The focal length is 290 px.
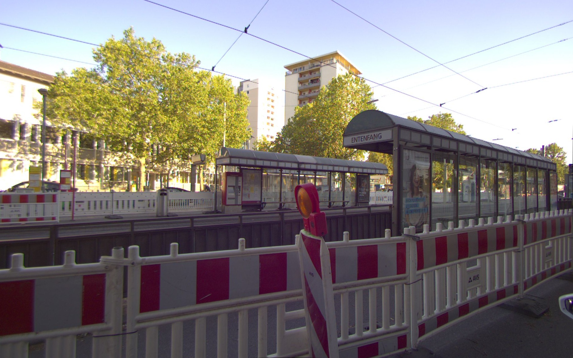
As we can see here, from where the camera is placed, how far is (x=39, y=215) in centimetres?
937

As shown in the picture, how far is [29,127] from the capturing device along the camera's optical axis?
33102 mm

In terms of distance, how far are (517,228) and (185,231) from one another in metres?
8.34

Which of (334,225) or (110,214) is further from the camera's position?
(110,214)

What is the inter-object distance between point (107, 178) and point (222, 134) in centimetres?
1588

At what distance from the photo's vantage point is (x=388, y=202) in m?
6.29

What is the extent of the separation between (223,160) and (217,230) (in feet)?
16.0

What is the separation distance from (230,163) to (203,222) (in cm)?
428

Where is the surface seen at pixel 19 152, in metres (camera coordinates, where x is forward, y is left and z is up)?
(30.10, 27.56, 2.87)

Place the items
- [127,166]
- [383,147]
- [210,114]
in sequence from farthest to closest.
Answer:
[127,166], [210,114], [383,147]

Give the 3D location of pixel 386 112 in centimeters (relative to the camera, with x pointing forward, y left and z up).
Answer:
(671, -222, 150)

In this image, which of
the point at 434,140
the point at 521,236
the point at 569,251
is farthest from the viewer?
the point at 434,140

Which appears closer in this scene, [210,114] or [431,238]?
[431,238]

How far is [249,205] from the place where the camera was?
15742 mm

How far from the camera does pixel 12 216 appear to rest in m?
9.05

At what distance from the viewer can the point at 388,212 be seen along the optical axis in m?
6.25

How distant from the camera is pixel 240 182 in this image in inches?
597

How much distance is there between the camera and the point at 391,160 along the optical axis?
641 centimetres

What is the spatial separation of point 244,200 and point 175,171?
38.7 metres

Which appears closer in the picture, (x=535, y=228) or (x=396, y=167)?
(x=535, y=228)

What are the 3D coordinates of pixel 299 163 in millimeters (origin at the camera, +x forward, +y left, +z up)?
(15761, -576, 936)

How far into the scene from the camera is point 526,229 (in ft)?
12.7

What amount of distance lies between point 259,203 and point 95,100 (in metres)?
19.9
